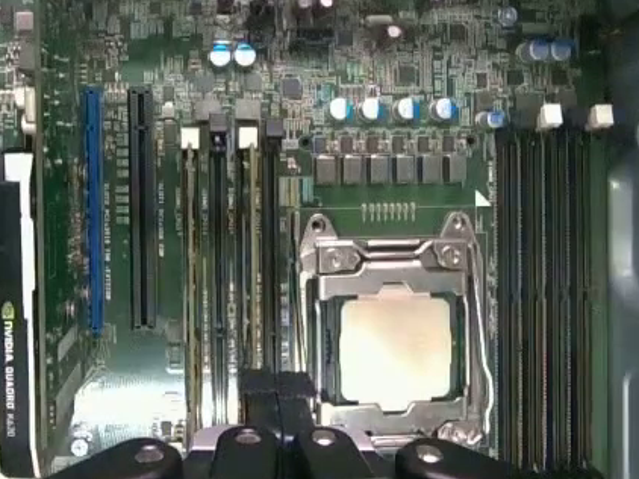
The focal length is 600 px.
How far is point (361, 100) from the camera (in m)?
0.236
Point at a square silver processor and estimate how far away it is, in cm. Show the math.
Location: (394, 305)
Endpoints: (307, 330), (485, 328)
Apparent size = sqrt((485 - 307)^2 + (330 - 328)^2) = 178 px
Real size: about 7.1 cm
Depth = focal length * real size / apparent size = 600 * 7.1 / 178 = 23.9 cm
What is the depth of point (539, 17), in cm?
24.0
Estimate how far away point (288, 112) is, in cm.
23.4
